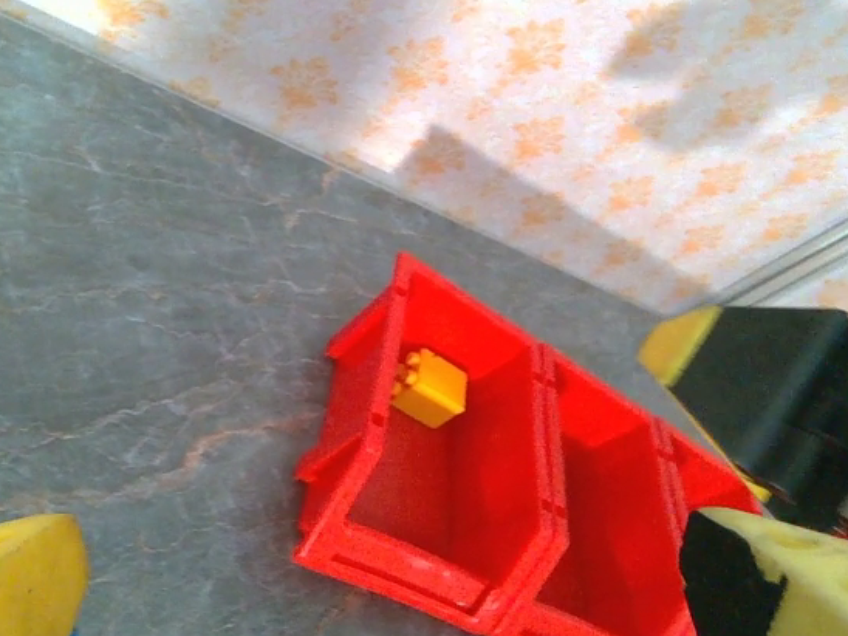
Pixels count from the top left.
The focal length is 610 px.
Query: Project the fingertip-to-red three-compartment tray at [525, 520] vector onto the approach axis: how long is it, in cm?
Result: Approx. 17.9 centimetres
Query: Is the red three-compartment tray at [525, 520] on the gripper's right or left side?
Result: Right
